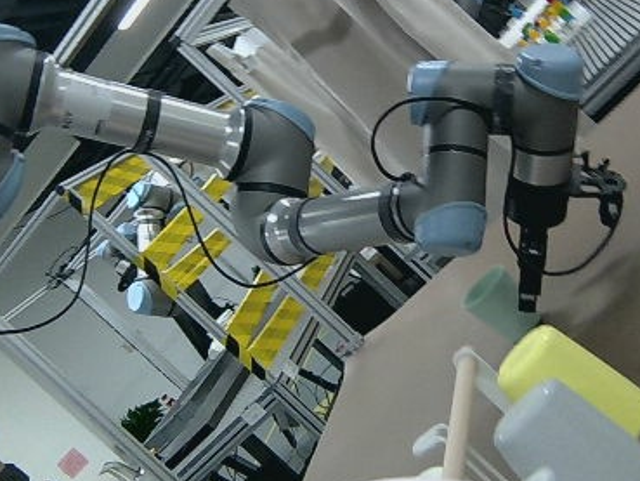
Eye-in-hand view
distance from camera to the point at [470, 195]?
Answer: Roughly 34.3 inches.
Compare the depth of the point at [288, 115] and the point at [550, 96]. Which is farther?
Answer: The point at [288, 115].
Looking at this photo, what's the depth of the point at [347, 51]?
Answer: Roughly 85.4 inches.
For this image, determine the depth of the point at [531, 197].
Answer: Roughly 36.1 inches.
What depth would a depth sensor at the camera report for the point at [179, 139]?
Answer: Roughly 44.3 inches.
